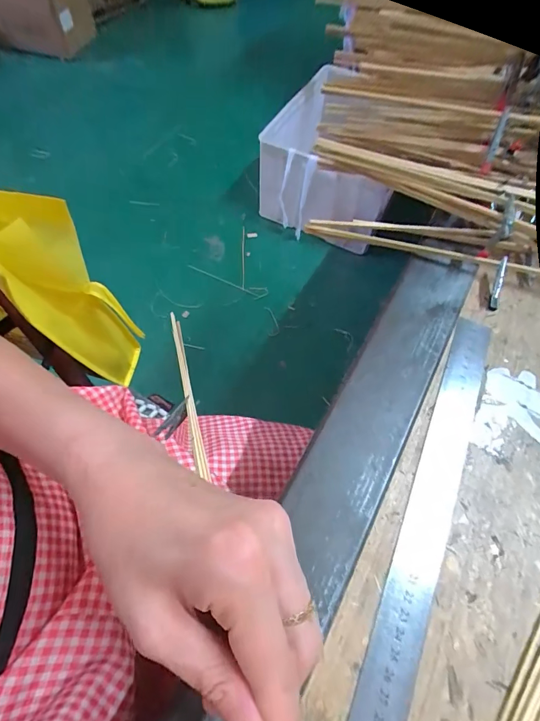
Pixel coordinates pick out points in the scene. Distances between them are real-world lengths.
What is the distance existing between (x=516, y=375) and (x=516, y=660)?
0.621 ft

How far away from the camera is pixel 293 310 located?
114.7 cm

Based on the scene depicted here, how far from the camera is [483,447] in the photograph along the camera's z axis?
10.62 inches

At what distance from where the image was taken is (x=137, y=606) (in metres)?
0.14

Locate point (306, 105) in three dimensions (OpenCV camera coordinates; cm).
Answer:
(11.6, -82.2, 121.3)

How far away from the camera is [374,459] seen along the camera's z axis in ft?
0.85

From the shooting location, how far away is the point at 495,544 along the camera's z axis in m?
0.24

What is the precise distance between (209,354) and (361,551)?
88.7 centimetres

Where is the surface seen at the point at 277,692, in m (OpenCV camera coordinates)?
(0.003, 0.113, 0.128)

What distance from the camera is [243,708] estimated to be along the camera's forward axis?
0.13 m

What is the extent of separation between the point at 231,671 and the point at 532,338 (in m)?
0.32

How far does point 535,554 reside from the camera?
0.24 m

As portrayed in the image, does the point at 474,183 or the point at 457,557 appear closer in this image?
the point at 457,557

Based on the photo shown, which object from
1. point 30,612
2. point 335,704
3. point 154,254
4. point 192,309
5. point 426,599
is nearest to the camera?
point 335,704

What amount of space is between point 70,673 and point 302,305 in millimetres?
997

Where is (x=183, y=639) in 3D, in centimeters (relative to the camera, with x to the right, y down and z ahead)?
(-3.2, 10.3, 13.9)

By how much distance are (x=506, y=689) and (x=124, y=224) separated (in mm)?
1527

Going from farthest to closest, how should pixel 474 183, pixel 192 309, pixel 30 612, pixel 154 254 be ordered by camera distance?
pixel 154 254 → pixel 192 309 → pixel 474 183 → pixel 30 612

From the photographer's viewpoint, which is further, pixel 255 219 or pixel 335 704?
pixel 255 219

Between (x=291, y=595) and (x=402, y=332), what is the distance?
0.731 ft

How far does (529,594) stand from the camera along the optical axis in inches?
8.90

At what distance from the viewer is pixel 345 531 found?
23.5 centimetres

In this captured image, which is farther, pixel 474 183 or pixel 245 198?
pixel 245 198
